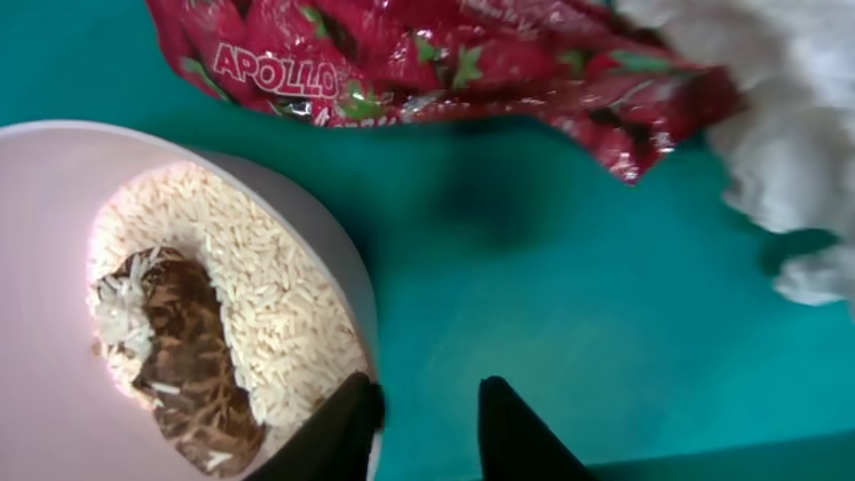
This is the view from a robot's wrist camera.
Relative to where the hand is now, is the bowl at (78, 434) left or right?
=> Left.
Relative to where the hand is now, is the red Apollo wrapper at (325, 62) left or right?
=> Left.
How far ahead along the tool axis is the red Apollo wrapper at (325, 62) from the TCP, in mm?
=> 34 millimetres.
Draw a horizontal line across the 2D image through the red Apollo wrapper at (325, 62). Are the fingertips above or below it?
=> Below.
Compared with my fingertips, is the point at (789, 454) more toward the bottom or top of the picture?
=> Bottom.
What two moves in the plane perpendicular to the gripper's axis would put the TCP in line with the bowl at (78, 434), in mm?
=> Left: 105 millimetres; down: 37 millimetres.
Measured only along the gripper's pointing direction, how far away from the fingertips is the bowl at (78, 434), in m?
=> 0.019 metres.
